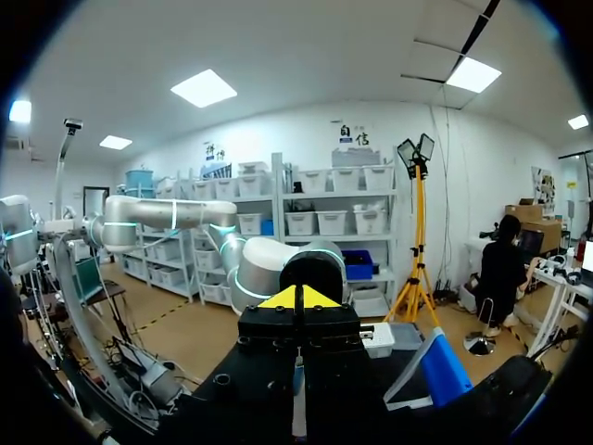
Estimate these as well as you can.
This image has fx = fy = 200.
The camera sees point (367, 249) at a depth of 2.264 meters.
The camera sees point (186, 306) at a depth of 2.108 meters.
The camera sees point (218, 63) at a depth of 1.327 meters.
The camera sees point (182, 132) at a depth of 2.738 meters.
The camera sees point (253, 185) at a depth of 2.056 meters.
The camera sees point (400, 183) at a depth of 2.090 meters.
